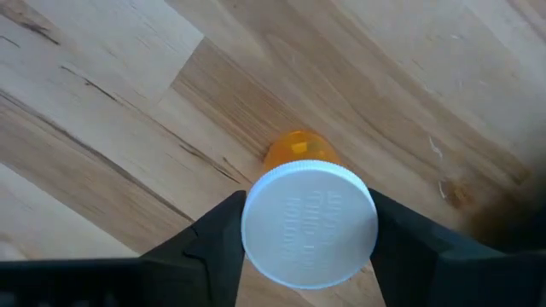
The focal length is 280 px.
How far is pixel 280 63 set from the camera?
136 millimetres

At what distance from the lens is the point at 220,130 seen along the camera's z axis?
0.148 metres

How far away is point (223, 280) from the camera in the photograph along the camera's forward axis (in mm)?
71

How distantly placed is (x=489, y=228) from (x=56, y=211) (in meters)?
0.258

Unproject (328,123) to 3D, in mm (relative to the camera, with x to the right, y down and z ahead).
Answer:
(26, -16, 144)

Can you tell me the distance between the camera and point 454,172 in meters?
0.149

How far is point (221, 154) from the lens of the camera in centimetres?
15.2

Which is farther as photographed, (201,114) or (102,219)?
(102,219)

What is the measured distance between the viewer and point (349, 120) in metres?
0.143

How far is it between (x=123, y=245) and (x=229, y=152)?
0.095 metres

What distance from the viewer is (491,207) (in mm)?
154

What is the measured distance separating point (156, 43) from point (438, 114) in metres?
0.146

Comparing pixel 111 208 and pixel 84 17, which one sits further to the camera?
pixel 111 208

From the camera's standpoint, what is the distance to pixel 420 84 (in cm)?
13.6

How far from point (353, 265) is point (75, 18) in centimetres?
16.7

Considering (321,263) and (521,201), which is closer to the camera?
(321,263)

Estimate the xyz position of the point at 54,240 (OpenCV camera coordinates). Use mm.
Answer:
(-143, 55, 174)
